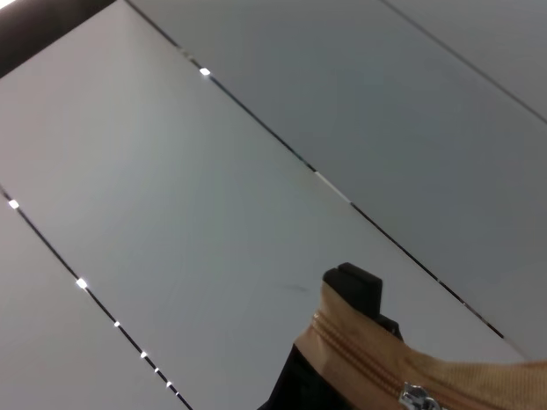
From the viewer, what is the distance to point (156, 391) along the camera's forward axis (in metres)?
0.79

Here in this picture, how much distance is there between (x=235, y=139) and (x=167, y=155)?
125mm

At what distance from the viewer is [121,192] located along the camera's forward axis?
3.049ft

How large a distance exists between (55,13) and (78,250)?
240.1 cm

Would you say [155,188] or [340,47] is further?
[155,188]

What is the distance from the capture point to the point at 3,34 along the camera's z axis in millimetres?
2576

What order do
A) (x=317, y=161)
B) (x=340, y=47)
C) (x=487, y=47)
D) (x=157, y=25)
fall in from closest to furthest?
(x=487, y=47) → (x=340, y=47) → (x=317, y=161) → (x=157, y=25)

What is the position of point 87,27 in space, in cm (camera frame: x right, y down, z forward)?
(-37.4, -35.7, 108.4)

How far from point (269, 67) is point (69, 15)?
2486 millimetres

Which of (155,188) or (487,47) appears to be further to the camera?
(155,188)

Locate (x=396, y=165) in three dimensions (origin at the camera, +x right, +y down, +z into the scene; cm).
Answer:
(17.3, -5.5, 74.9)

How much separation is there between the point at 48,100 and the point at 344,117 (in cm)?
58.1

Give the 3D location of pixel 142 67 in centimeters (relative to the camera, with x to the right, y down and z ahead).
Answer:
(-25.4, -26.8, 104.3)

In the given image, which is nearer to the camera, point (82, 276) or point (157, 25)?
point (82, 276)

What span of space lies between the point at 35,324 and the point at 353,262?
0.51 m

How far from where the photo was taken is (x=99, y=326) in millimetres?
831

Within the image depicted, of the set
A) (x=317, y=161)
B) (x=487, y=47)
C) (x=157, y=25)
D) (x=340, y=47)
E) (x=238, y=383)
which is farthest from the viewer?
(x=157, y=25)

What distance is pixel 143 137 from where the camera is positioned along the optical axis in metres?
0.98

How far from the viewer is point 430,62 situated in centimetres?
57.8

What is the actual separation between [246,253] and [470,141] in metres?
0.41

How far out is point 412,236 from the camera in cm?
84.2

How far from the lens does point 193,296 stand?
2.790 feet

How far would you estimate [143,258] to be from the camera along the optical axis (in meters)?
0.88
